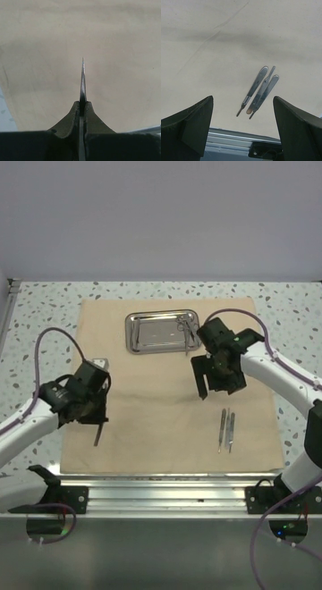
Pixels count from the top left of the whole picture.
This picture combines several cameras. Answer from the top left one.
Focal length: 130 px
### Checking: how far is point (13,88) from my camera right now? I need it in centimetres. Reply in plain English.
The estimated depth of point (13,88) from the camera is 21.3 cm.

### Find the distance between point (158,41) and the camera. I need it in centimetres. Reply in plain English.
Point (158,41) lies at roughly 20.0 cm from the camera.

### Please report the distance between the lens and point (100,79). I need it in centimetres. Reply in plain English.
From the lens, point (100,79) is about 21.7 cm away.

